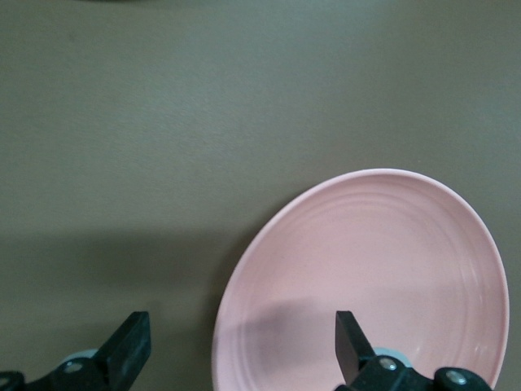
(1) Does the end effector need a leftward or rightward shift to align with the pink plate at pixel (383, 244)?
Solution: Right.
(2) Project the fingertip-to-pink plate vector onto the approach axis: how long is it in cm?
Solution: Around 4.6 centimetres.
